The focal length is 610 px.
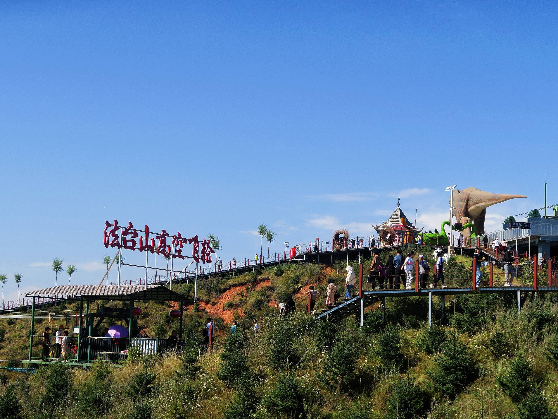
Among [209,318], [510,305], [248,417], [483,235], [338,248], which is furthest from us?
[338,248]

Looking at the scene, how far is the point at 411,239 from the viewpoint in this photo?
4316 centimetres

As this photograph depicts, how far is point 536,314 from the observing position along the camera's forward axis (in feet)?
60.4

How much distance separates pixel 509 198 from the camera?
41752 mm

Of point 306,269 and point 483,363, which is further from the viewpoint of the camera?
point 306,269

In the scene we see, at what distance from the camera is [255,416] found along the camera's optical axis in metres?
16.3

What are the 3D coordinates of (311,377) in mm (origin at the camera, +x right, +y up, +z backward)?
(985, -5088, -18613)

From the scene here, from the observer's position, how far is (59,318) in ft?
173

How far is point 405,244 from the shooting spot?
42.3 m

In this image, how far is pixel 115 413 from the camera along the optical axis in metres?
17.9

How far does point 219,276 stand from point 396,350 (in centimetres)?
3616

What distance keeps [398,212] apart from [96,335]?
33887 millimetres

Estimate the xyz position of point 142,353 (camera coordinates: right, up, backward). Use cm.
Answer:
(-495, -522, -2228)

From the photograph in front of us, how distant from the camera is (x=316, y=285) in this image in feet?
136

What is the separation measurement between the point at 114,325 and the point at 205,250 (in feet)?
31.8

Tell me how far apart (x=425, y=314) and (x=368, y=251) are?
22.0 m

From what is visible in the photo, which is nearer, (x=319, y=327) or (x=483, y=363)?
(x=483, y=363)

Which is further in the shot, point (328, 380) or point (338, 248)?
point (338, 248)

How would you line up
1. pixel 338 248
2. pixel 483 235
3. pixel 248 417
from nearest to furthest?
1. pixel 248 417
2. pixel 483 235
3. pixel 338 248

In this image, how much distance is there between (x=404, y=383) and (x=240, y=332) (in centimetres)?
773

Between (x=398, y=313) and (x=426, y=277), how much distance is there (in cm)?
302

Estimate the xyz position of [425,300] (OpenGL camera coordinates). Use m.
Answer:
(5.84, -3.62, -24.43)

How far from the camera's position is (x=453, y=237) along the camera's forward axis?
41.2 meters
